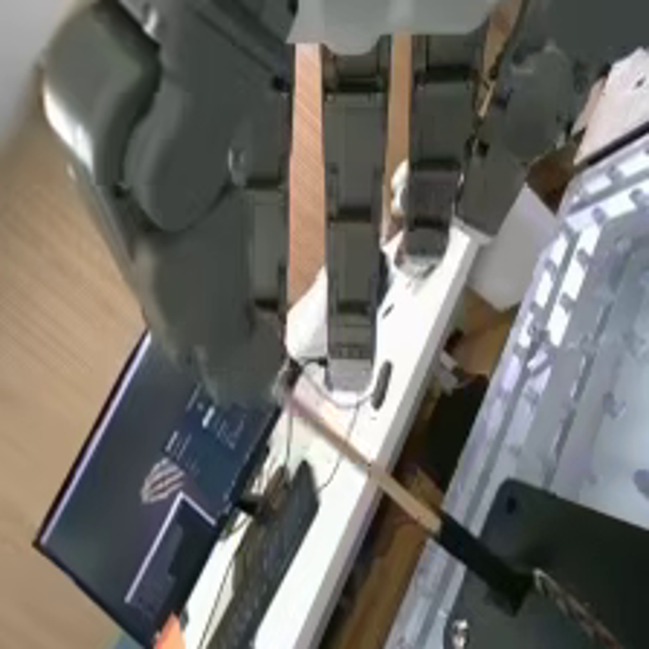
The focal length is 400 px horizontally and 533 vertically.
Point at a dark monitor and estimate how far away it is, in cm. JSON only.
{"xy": [160, 473], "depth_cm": 84.8}
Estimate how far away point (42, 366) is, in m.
2.357
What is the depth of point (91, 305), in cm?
244.4
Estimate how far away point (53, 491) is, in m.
2.314
